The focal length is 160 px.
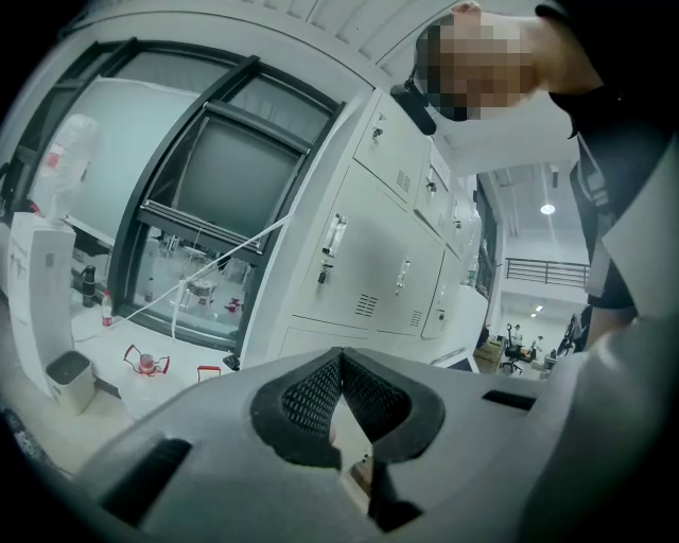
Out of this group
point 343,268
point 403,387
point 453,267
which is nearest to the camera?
point 403,387

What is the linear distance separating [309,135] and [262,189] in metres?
0.61

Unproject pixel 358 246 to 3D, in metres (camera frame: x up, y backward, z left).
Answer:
(0.061, -0.436, -0.052)

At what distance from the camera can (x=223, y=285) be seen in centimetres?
110.5

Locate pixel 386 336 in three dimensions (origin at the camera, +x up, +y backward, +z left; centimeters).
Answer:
(-24.2, -53.0, -16.9)

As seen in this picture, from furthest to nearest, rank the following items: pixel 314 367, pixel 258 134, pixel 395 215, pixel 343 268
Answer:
pixel 258 134 → pixel 395 215 → pixel 343 268 → pixel 314 367

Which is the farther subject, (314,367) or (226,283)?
(226,283)

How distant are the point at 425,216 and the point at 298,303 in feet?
1.89

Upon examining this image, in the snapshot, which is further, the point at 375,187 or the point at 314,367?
the point at 375,187

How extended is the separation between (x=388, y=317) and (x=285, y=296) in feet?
1.17

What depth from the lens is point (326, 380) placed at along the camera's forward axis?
0.08 m

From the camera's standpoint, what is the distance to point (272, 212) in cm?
100.2

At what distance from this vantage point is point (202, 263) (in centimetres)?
88.1

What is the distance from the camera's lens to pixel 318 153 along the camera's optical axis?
1.00 meters

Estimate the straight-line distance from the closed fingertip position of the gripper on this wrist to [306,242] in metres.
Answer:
0.29

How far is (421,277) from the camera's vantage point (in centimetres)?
60.4

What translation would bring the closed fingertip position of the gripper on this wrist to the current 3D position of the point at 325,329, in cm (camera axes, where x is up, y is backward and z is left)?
(-10.6, -29.4, 4.4)

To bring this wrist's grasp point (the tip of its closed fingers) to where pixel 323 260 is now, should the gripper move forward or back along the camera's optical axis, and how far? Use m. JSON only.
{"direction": "forward", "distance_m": 0.278}

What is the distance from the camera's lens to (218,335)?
0.92m

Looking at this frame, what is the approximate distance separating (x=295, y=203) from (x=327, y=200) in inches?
26.45

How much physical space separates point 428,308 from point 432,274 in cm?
15.4

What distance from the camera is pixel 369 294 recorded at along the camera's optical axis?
1.546 ft

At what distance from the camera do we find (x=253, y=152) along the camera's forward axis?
91.6 cm

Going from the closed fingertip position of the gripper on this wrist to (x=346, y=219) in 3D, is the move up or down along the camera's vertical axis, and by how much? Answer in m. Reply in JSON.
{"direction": "up", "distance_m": 0.185}

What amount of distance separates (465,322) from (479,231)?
2.666ft

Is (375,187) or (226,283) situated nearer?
(375,187)

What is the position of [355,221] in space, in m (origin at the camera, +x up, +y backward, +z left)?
(0.131, -0.426, -0.046)
